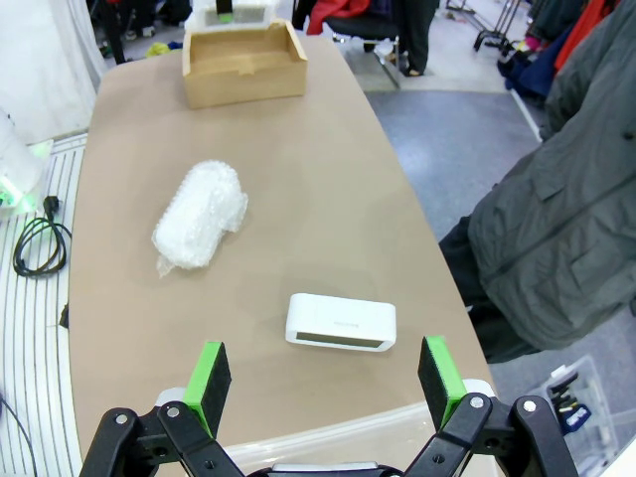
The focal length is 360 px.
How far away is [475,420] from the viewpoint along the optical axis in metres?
0.085

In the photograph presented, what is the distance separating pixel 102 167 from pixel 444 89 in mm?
2357

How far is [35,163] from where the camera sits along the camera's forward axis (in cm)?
70.3

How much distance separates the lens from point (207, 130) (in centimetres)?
64.8

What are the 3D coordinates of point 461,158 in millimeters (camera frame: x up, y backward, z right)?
(515, -1985, 842)

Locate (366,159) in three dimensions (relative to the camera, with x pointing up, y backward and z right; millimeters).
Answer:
(158, -649, 87)

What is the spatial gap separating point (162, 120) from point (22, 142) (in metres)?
0.411

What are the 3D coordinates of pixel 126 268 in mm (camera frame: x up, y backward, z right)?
(-35, -501, -294)

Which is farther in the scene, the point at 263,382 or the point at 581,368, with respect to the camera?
the point at 581,368

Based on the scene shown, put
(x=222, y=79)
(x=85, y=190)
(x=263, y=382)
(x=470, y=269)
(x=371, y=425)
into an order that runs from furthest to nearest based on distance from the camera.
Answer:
(x=470, y=269)
(x=222, y=79)
(x=85, y=190)
(x=263, y=382)
(x=371, y=425)

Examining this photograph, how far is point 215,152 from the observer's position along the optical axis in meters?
0.624

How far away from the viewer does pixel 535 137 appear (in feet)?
7.234

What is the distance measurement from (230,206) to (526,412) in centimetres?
47.0

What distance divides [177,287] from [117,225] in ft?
0.536

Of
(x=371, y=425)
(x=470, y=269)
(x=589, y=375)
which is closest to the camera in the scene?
(x=371, y=425)

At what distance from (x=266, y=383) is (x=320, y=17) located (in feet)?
6.861

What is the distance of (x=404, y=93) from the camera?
7.227 feet

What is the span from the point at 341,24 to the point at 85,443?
212.8cm

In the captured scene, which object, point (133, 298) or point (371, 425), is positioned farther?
point (133, 298)

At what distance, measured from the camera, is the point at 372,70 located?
7.497 feet

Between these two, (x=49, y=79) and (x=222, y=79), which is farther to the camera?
(x=49, y=79)

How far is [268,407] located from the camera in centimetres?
43.1

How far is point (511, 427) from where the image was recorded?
0.085 meters
